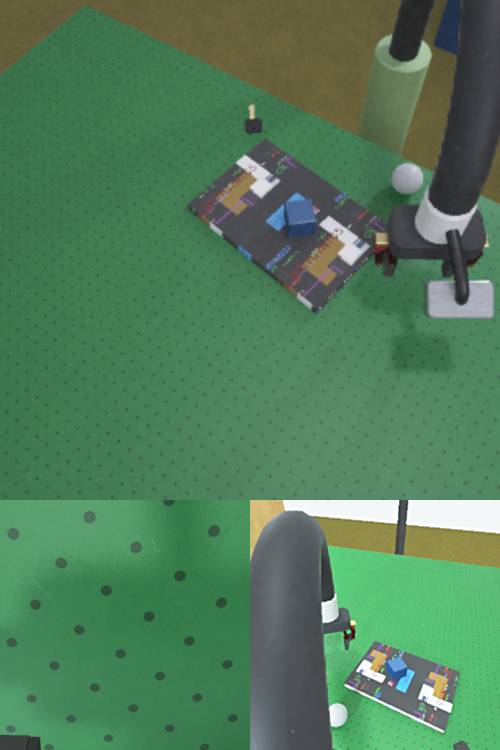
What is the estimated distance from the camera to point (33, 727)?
0.486 ft

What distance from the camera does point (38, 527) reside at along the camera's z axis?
11.7 cm

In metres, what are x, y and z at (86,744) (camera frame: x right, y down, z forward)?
(-0.015, 0.046, 0.153)

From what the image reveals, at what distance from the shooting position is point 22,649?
0.439 feet

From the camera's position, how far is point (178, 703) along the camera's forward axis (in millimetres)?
146

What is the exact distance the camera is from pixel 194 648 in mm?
136

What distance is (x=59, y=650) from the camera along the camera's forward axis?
0.135m

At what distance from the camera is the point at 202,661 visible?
138mm

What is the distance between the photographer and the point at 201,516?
0.385 ft

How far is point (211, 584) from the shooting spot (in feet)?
0.415
